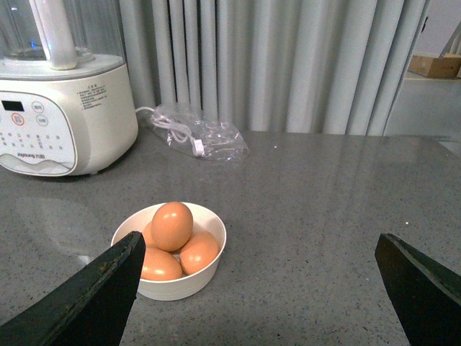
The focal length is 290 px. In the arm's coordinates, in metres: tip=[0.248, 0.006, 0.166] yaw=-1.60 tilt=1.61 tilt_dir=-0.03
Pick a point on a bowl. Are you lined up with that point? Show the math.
Bowl: at (194, 285)
Going straight down, the gripper lands: below the image
Error right in the image ~ -0.046 m
Error up in the image ~ 0.116 m
Image right, in the arm's axes = (cos(yaw), sin(yaw)) = (cos(-1.60), sin(-1.60)) = (-0.029, -1.000)
Image up, in the arm's axes = (-sin(yaw), cos(yaw)) = (1.000, -0.029)
Move = error right * image right + error up * image up = -0.046 * (-0.029, -1.000) + 0.116 * (1.000, -0.029) = (0.117, 0.043) m
Goal = tip + move = (0.248, 0.006) + (0.117, 0.043) = (0.365, 0.049) m
Distance to move = sqrt(0.117**2 + 0.043**2) = 0.125 m
Lined up (within 0.02 m)? 0.125 >= 0.02, so no
